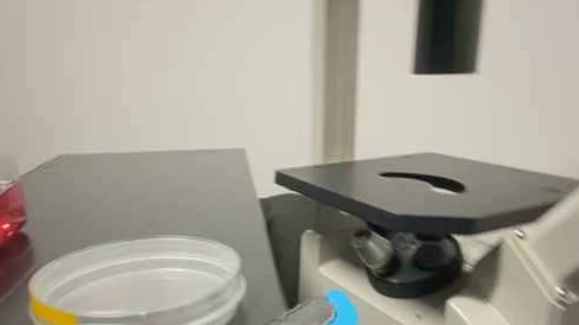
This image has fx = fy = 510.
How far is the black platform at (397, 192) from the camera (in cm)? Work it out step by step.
True size ~ 18.8 cm
Edges: (290, 189), (561, 197)
Apparent size = sqrt((561 - 290)**2 + (197 - 189)**2) = 271 px
Depth = focal length * true size / apparent size = 510 * 18.8 / 271 = 35.4 cm
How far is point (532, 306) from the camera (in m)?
0.304
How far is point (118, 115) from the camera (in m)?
1.072
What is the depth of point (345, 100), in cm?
48.5
